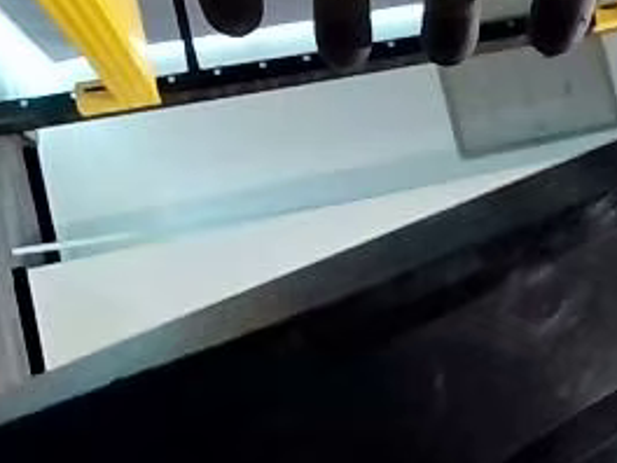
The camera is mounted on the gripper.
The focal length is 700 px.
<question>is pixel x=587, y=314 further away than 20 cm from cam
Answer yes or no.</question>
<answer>no</answer>
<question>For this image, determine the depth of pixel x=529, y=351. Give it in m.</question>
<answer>roughly 0.110 m</answer>
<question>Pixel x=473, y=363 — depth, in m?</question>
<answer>roughly 0.110 m</answer>
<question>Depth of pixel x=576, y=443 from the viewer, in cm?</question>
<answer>roughly 11.4 cm</answer>
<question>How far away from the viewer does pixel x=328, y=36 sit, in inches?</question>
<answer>roughly 7.4 in</answer>
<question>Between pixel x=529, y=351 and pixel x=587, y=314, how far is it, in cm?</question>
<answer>roughly 1.2 cm</answer>
